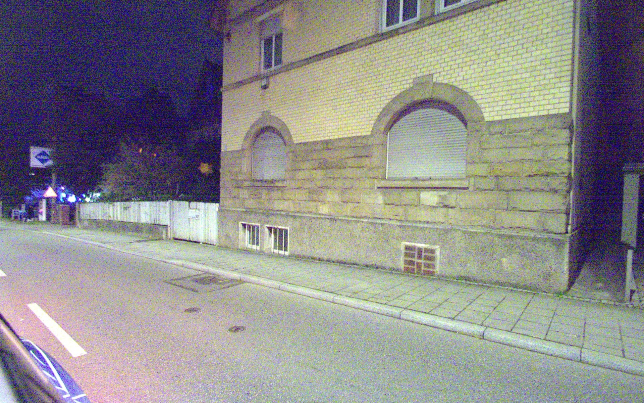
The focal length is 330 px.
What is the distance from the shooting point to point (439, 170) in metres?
6.41

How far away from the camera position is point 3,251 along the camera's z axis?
38.4ft

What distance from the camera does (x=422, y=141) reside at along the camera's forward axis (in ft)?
21.8

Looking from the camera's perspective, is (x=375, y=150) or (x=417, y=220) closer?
(x=417, y=220)

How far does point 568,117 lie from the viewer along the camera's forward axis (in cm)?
493

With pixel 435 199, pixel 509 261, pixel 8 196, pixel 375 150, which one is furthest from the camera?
pixel 8 196

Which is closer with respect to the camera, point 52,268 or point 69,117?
point 52,268

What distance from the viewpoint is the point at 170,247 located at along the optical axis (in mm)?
11569

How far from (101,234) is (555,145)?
61.4 ft

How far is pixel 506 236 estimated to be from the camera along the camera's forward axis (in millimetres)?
5422

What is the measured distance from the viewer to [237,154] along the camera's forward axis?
10.4 m

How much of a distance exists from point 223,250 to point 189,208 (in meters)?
2.95

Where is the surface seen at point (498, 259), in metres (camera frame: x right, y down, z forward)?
(2.97, 0.93, 5.48)

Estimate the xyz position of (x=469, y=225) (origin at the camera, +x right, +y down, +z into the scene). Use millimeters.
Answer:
(2655, 431, 5843)

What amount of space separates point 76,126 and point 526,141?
3214 centimetres

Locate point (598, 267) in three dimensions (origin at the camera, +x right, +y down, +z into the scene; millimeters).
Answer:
(5580, 1287, 6632)

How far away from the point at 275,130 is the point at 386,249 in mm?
4710

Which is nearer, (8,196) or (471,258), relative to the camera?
(471,258)

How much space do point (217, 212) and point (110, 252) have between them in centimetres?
367

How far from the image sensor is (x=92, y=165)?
28005 mm

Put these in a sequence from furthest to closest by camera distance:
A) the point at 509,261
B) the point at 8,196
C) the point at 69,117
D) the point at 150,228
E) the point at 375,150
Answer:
1. the point at 8,196
2. the point at 69,117
3. the point at 150,228
4. the point at 375,150
5. the point at 509,261

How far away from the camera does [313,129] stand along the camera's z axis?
27.1 feet

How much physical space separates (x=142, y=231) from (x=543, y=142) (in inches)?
588
